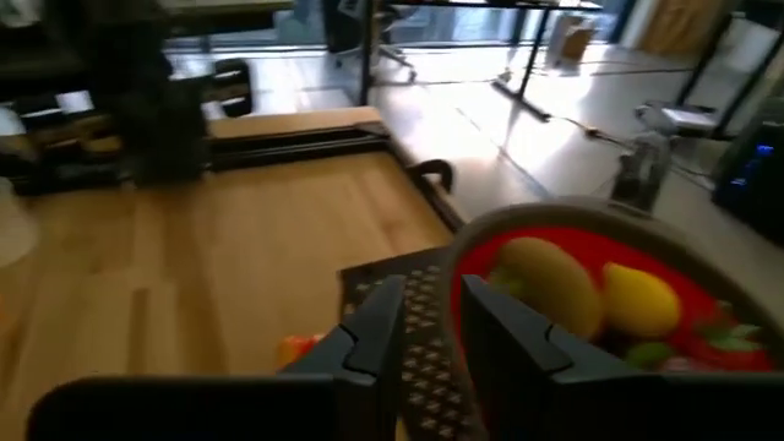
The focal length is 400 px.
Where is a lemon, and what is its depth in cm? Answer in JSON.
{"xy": [641, 299], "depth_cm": 23.8}
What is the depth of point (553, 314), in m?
0.220
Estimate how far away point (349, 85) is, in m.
3.083
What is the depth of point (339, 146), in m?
0.716
